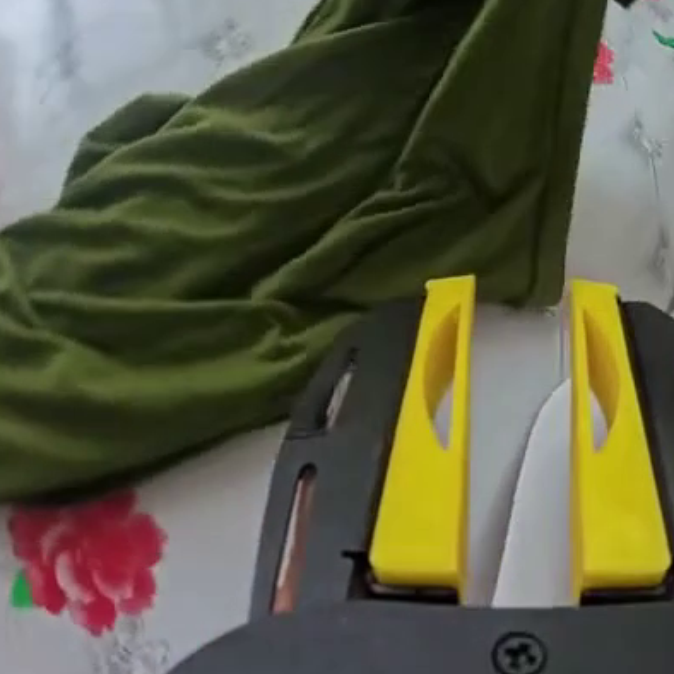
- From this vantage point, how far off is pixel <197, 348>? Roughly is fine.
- 21cm.
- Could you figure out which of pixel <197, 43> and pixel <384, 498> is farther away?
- Pixel <197, 43>.
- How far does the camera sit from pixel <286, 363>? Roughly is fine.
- 21cm.
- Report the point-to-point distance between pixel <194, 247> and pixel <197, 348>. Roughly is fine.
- 4cm.
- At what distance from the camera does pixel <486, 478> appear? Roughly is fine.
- 21cm.
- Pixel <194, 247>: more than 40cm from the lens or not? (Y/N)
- N.
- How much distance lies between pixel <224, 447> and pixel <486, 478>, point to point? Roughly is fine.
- 12cm.
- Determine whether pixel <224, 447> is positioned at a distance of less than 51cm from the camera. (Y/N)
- Y.
